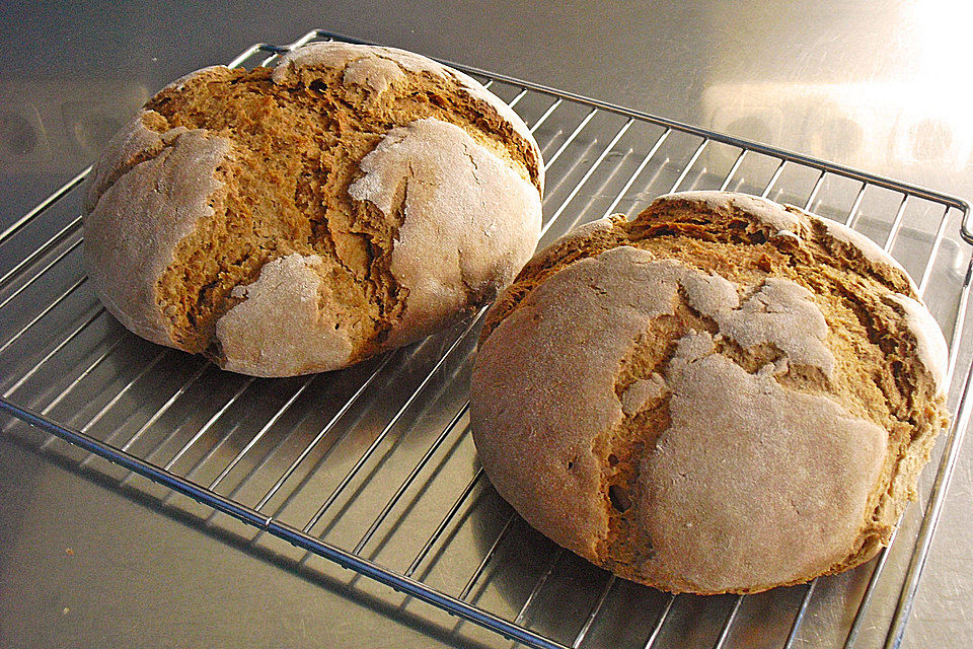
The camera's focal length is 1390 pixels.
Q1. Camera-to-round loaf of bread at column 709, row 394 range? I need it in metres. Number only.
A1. 0.607

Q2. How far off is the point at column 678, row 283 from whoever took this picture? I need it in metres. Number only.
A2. 0.644

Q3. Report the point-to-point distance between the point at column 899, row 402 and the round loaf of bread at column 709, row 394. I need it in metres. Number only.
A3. 0.092

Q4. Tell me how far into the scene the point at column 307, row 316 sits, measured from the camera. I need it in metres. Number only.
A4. 0.688

